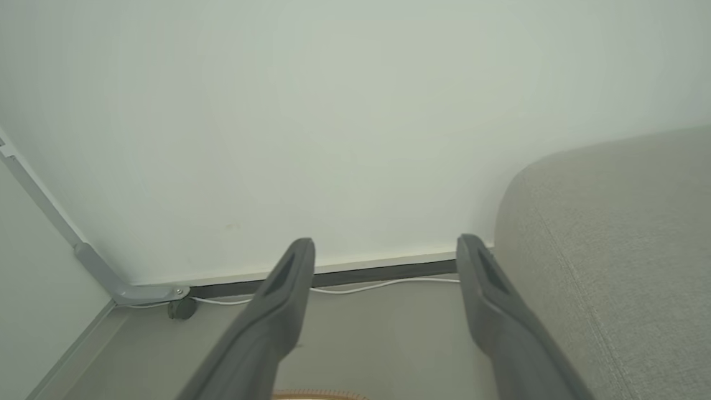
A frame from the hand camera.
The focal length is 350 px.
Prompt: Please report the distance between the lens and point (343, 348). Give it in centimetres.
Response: 72.3 centimetres

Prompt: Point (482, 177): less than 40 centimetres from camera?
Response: no

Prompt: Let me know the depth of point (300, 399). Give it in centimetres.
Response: 48.9 centimetres

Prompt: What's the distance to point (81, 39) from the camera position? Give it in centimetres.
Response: 64.7 centimetres

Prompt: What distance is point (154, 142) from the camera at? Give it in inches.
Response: 29.2 inches

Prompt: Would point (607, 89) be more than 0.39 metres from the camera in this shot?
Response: yes

